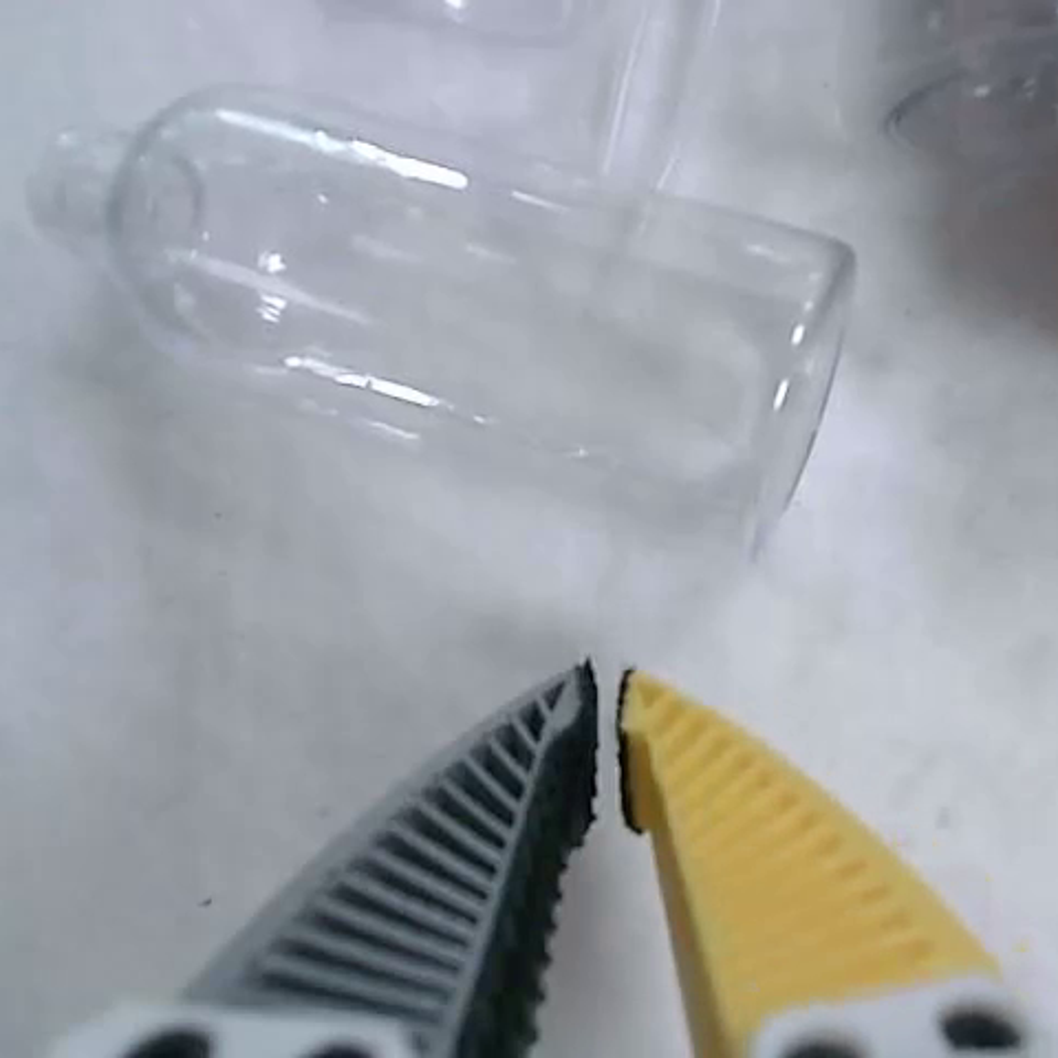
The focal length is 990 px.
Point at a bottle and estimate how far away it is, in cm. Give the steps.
Position in the image: (450, 296)
Opposite edges: (35, 184), (823, 402)
Span in pixels = √((823 − 35)² + (402 − 184)²) = 818 px
True span ≈ 14.7 cm
Depth = focal length × true span / span in pixels = 990 × 14.7 / 818 = 17.8 cm
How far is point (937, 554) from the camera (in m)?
0.153
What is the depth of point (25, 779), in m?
0.166
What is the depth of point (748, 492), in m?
0.158
